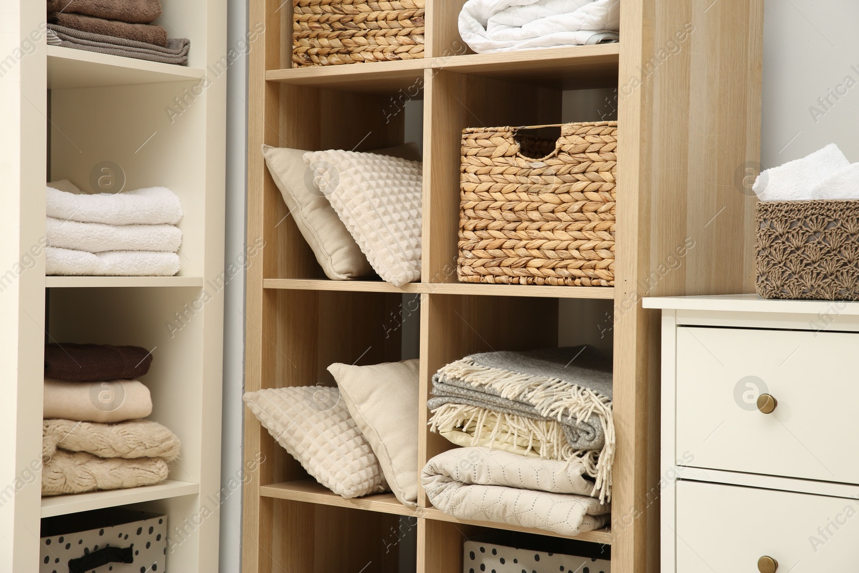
Say the depth of the folded white bath towel seen at (x=117, y=207). Give it in meters. Roughly is fine. 2.3 m
Compute the depth of the brown folded towel seen at (x=111, y=27) in camera coordinates. Give it in meters. Roughly is fine. 2.3 m
What's the camera depth reading for the knitted blanket with fringe seen at (x=536, y=403)? Give it in meters. Roughly is fine. 2.1 m
